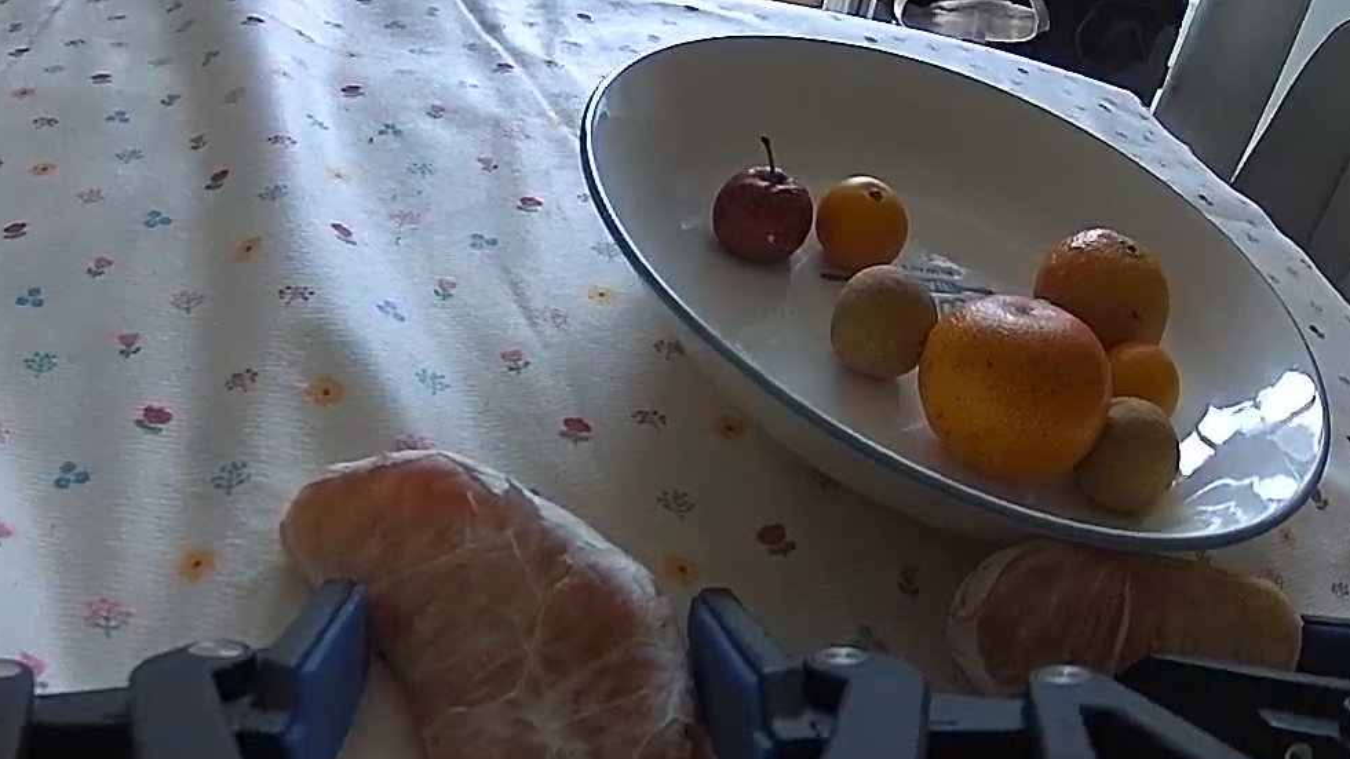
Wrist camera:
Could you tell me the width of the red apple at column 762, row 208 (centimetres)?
2.5 cm
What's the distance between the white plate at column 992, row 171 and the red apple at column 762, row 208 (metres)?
0.104 m
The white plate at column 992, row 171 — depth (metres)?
0.303 m
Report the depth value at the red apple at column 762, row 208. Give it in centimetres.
25.6 cm
